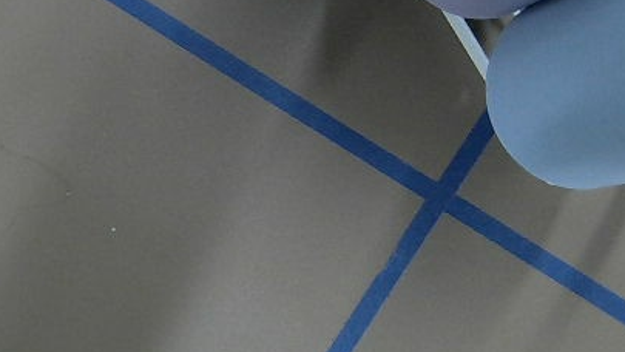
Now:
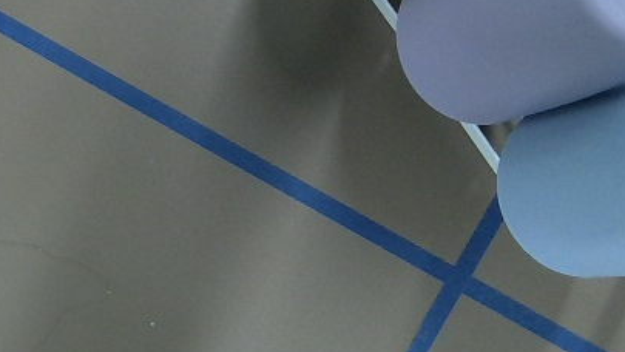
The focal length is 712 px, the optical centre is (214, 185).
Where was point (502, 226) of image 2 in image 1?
[491, 139]
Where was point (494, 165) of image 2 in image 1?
[483, 71]
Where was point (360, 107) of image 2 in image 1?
[346, 7]
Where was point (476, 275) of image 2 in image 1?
[459, 193]
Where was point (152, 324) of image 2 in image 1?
[113, 231]
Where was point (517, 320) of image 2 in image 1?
[501, 242]
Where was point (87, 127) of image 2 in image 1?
[51, 16]
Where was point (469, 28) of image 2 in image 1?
out of view
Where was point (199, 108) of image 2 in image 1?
[173, 1]
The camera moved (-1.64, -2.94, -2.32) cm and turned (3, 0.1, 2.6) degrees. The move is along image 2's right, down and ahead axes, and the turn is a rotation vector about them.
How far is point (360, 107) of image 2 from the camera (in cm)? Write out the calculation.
In image 1: (346, 7)
Lens distortion: small
Corrected for the turn = (346, 7) rotated by (-3, -0.1, -2.6) degrees = (336, 40)
Parallax in y = 40 - 107 = -67 px
Pixels from centre = 40 - 185 = -145 px
Depth = (focal length * move down - pixels from centre * move ahead) / parallax = (712 * (-2.94) - (-145) * (-2.32)) / (-67) = (-2093.28 - 336.4) / (-67) = -2429.68 / (-67) = 36.3 cm
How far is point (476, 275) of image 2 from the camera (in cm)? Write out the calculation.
In image 1: (459, 193)
Lens distortion: small
Corrected for the turn = (459, 193) rotated by (-3, -0.1, -2.6) degrees = (459, 219)
Parallax in y = 219 - 275 = -56 px
Pixels from centre = 219 - 185 = 34 px
Depth = (focal length * move down - pixels from centre * move ahead) / parallax = (712 * (-2.94) - 34 * (-2.32)) / (-56) = (-2093.28 - (-78.88)) / (-56) = -2014.4 / (-56) = 36.0 cm
